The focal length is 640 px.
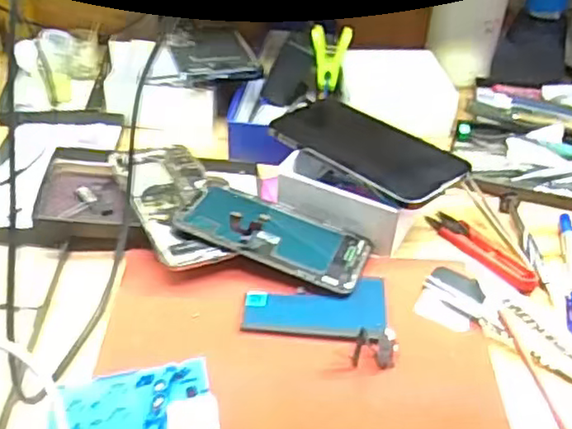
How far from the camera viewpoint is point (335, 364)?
1.303 ft

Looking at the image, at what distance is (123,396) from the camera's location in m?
0.363

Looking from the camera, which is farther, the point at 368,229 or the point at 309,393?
the point at 368,229

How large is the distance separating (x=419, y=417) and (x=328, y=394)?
0.054 meters

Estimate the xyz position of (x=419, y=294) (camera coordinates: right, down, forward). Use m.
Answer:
(0.092, 0.055, 0.443)

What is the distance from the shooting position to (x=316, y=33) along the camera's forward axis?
59.5cm

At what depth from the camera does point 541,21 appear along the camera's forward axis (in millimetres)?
653

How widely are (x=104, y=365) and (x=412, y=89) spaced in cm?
37.9

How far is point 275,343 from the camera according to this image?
41.0 centimetres

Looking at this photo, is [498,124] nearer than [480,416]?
No

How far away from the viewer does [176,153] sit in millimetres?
532

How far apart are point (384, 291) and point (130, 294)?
6.92 inches

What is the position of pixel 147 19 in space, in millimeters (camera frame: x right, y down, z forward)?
(-146, -206, 670)

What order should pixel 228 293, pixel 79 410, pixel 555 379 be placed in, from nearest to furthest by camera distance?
pixel 79 410, pixel 555 379, pixel 228 293

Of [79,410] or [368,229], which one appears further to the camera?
[368,229]

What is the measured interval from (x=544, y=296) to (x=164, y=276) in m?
0.267

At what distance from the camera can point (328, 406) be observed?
0.375 meters

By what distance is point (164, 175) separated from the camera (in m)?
0.510

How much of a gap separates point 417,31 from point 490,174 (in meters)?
0.263

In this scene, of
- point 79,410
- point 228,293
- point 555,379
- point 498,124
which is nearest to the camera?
point 79,410

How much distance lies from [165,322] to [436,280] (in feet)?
0.620

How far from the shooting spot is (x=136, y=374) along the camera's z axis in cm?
37.4

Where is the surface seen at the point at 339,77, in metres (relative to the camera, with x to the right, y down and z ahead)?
(0.052, -0.132, 0.618)
